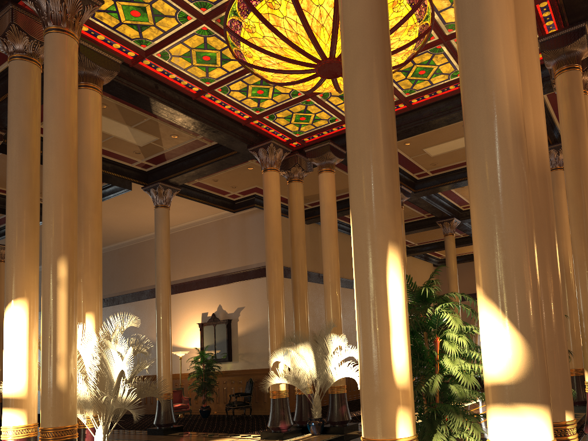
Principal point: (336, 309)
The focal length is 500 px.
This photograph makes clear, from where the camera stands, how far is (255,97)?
8.90 metres

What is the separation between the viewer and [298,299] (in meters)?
10.5

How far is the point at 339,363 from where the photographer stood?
9.97 meters

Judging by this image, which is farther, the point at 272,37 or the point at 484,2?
the point at 272,37

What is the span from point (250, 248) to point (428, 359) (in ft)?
39.4

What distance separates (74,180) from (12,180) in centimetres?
95

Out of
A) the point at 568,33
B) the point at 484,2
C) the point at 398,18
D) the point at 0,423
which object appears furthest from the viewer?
the point at 0,423

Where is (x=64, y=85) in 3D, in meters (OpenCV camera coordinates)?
(-3.07, -2.52, 5.64)

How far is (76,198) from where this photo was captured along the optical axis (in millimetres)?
5641

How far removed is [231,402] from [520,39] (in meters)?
11.9

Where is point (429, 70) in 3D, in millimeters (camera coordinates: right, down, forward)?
(1558, -4024, 8402)

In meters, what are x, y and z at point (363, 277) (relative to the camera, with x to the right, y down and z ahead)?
(0.19, -0.21, 3.24)

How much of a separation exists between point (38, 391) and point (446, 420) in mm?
22135

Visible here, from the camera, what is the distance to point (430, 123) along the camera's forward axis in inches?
382

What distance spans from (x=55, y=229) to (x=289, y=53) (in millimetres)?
3865

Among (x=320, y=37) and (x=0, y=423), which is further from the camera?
(x=0, y=423)

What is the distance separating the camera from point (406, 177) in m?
13.2

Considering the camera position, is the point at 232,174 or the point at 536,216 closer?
the point at 536,216

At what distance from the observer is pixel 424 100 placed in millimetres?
9399

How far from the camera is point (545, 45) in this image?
7.20m

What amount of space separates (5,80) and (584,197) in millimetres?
8948

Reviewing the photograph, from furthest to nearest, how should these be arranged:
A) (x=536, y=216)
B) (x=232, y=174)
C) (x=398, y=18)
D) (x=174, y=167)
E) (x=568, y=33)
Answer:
1. (x=232, y=174)
2. (x=174, y=167)
3. (x=568, y=33)
4. (x=398, y=18)
5. (x=536, y=216)

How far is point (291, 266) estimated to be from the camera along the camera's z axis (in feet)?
35.1
